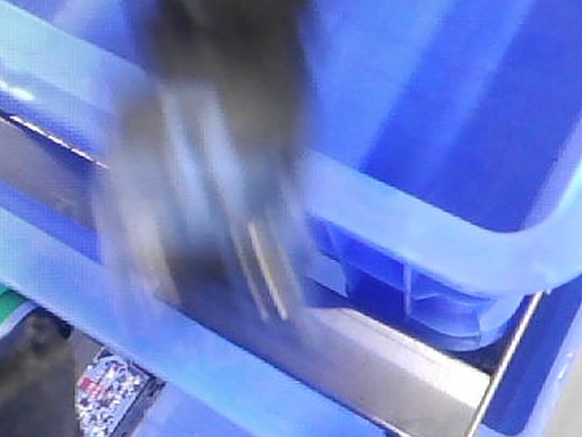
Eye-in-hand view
Kindly provide the distance between the point at (576,110) and the point at (19,271). Give it in inches. Reply in plain English. Answer: The Euclidean distance from the point at (576,110) to the point at (19,271) measures 9.8 in.
For the point at (94,98) and the point at (466,15), which is farther from the camera? Reply in plain English. Answer: Between the point at (94,98) and the point at (466,15), the greater distance from the camera belongs to the point at (466,15).
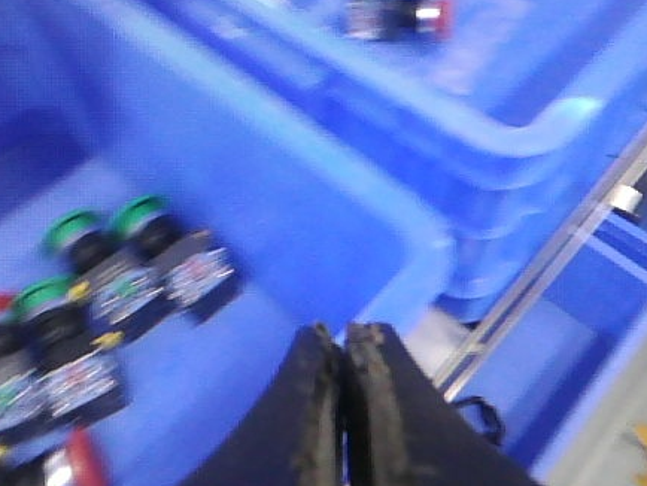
Kindly provide the distance between the point at (397,303) and the point at (267,49). Give it in inches. Reply in plain English. Answer: The Euclidean distance from the point at (397,303) to the point at (267,49) measures 6.2 in.
For the point at (267,49) and the point at (479,73), which is farther from the camera? Reply in plain English. Answer: Between the point at (267,49) and the point at (479,73), the greater distance from the camera belongs to the point at (479,73).
